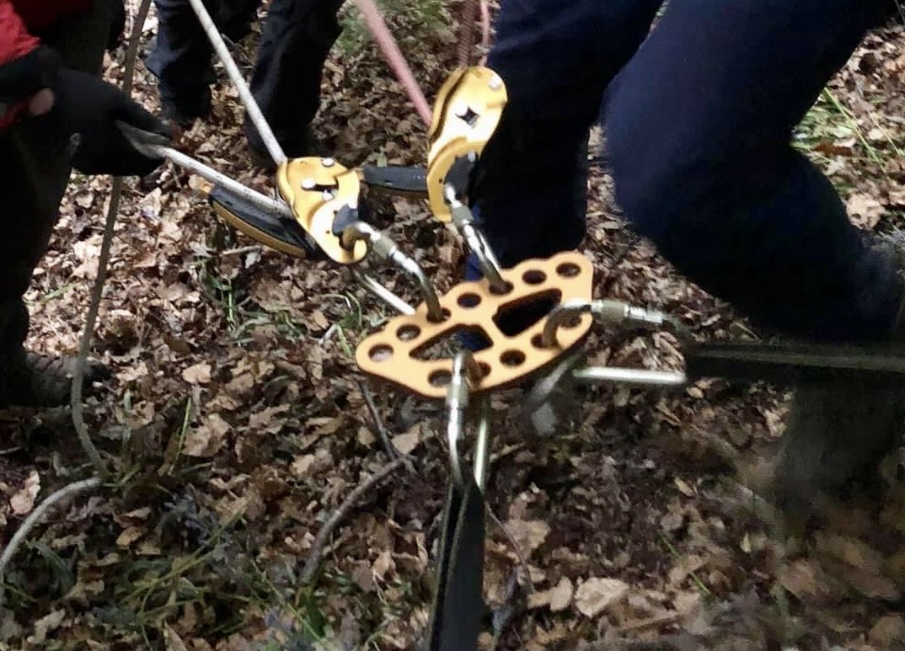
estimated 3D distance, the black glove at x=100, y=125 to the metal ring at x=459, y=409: 0.53 m
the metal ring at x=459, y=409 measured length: 0.10 m
